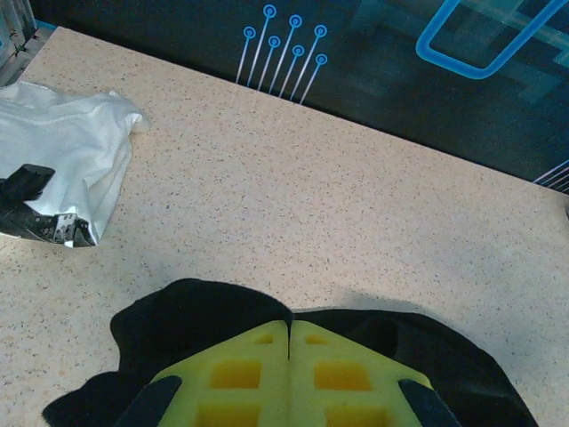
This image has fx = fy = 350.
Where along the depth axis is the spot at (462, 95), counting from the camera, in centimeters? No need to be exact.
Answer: Roughly 53 cm
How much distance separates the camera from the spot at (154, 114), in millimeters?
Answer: Roughly 471 mm
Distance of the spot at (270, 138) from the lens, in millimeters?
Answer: Roughly 517 mm
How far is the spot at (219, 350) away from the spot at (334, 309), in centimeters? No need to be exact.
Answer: Roughly 37 cm
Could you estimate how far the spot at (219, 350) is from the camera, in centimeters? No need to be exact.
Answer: Roughly 7 cm
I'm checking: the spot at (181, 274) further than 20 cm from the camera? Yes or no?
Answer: Yes
